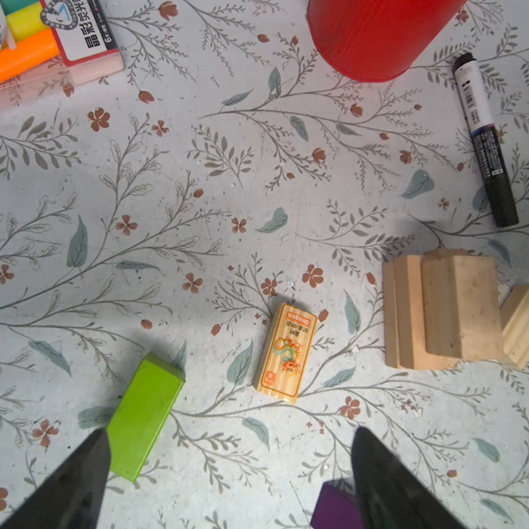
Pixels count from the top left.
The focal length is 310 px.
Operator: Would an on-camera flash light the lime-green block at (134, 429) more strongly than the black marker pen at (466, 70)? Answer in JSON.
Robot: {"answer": "yes"}
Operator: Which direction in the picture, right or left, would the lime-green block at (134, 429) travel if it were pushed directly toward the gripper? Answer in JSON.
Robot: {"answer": "right"}
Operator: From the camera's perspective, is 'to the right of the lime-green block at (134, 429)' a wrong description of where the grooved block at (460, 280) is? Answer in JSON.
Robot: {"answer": "no"}
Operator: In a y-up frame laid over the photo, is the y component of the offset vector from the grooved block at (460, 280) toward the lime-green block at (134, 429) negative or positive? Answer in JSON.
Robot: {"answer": "negative"}
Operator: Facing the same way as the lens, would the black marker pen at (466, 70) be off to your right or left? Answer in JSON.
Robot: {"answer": "right"}
